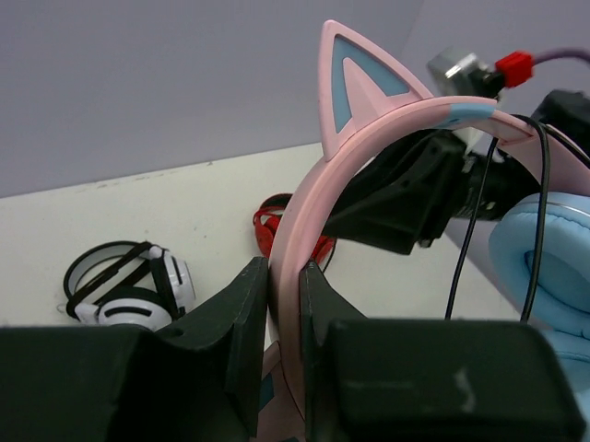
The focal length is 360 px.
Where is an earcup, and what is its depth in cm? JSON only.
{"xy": [562, 298], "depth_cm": 19.4}
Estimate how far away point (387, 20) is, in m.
0.803
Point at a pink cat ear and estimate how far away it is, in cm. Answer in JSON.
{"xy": [365, 83], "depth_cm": 13.6}
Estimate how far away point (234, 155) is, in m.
0.869
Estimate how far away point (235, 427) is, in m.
0.078
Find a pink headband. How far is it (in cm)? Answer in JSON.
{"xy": [367, 112], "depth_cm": 13.9}
